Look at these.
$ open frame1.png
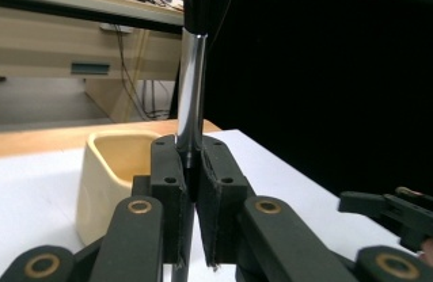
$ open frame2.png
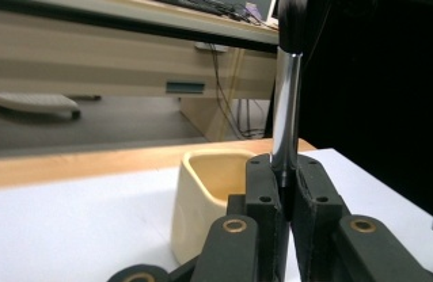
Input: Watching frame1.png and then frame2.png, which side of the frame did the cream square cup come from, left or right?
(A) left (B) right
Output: A
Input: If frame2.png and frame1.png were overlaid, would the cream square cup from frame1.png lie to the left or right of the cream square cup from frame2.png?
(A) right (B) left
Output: B
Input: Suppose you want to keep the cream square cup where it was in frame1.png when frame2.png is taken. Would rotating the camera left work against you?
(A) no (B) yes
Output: B
